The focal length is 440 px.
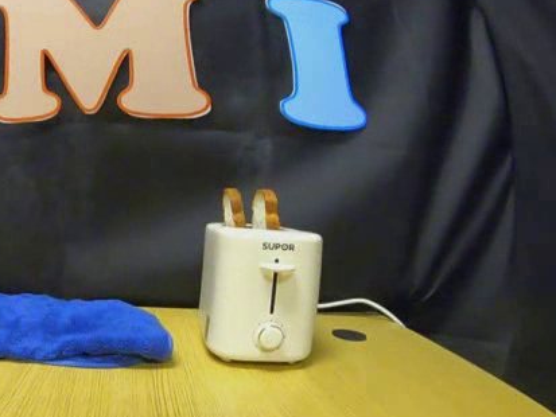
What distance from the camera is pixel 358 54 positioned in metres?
0.834

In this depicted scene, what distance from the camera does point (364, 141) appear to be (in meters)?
0.828

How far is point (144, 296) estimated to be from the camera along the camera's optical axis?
70.1 cm

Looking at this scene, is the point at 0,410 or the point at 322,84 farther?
the point at 322,84

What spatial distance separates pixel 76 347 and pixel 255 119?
53.6 centimetres

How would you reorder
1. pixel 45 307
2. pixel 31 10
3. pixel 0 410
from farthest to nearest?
pixel 31 10 > pixel 45 307 > pixel 0 410

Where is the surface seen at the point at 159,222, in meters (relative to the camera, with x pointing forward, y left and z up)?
(0.713, 0.202, -0.028)

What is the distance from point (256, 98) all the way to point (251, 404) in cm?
57.8

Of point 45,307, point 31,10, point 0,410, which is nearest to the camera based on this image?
point 0,410

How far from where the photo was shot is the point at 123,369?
0.421 metres

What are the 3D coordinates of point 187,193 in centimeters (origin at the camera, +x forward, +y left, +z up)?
(73.0, 15.4, 2.9)

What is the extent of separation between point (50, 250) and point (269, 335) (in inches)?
16.72

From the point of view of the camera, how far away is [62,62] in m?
0.633

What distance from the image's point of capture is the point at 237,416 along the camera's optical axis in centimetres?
35.2

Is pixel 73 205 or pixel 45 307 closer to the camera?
pixel 45 307

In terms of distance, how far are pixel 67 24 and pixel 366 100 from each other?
56.6cm

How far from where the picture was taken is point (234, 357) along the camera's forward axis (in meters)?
0.487

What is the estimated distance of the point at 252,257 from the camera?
49.4cm

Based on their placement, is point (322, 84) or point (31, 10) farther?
point (322, 84)

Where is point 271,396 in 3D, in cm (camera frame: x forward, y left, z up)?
(41.0, -0.7, -21.2)

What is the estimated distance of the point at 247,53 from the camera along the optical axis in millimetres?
759

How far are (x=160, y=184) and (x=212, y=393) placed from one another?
0.430 metres

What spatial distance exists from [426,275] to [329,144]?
350 millimetres
